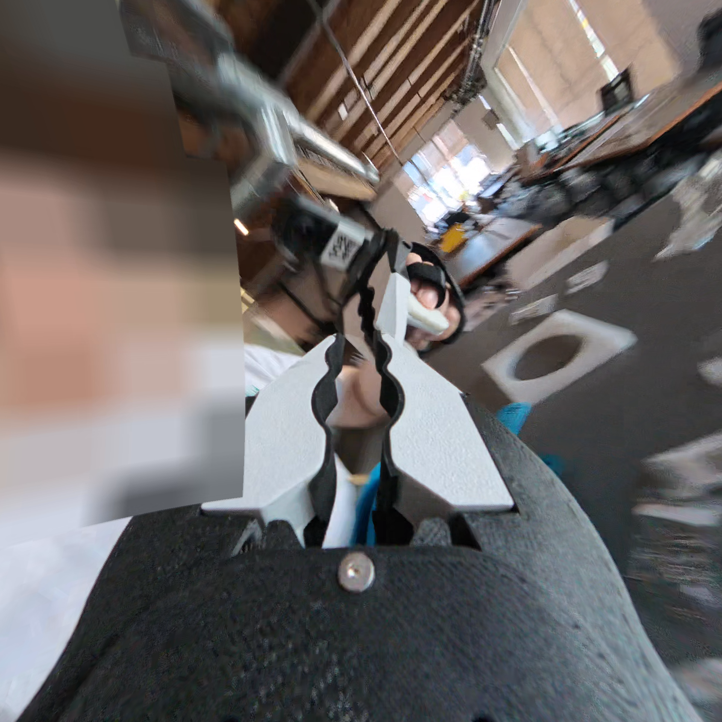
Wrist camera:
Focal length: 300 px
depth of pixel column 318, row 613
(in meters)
0.046 meters.
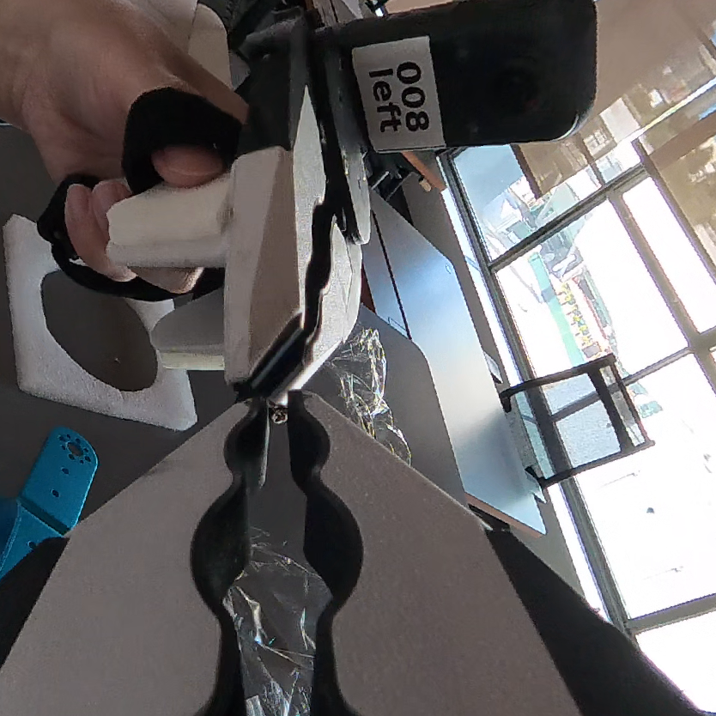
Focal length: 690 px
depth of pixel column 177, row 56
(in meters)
0.252 meters.
